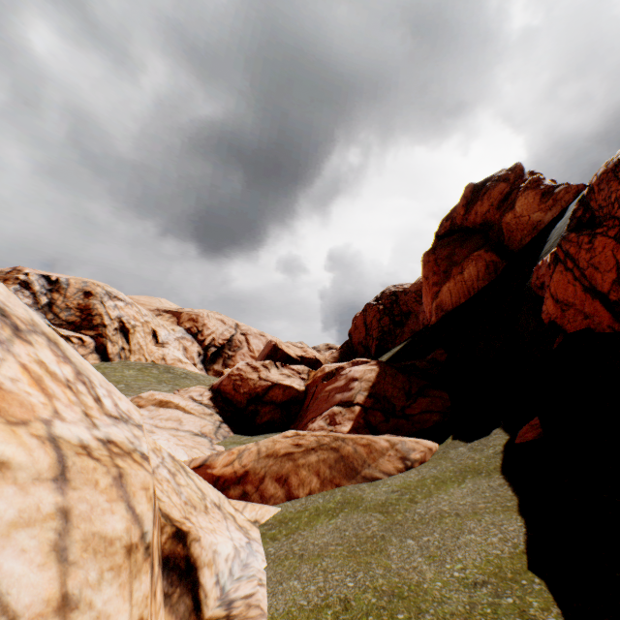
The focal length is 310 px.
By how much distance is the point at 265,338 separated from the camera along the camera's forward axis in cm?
7556

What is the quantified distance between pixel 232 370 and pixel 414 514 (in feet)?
53.4

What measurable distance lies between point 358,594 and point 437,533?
1933mm

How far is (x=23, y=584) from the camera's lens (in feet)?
6.04

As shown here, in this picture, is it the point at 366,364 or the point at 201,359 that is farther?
the point at 201,359

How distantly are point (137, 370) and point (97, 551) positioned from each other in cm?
3701

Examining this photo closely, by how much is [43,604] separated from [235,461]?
7303 mm

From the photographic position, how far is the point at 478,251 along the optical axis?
21.7 meters

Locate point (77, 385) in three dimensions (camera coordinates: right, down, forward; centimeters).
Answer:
(-252, 81, 336)

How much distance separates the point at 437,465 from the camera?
8.27 meters

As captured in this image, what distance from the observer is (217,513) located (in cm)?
580

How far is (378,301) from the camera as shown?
48406mm

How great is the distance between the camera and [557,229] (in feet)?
45.3

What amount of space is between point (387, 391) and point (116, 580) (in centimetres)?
1298

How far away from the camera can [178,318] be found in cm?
6294

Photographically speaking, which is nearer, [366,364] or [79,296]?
[366,364]

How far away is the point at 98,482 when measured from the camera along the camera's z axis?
259 centimetres

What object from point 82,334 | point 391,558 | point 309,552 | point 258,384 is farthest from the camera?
point 82,334

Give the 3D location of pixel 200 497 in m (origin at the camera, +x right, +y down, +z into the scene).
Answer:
(-2.03, 3.46, 5.72)

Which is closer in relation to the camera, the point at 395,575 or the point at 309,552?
the point at 395,575

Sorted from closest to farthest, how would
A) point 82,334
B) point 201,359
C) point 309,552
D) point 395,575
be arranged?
point 395,575
point 309,552
point 82,334
point 201,359

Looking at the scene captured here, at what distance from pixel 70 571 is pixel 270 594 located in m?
3.69

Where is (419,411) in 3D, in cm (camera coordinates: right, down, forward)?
(446, 410, 1256)
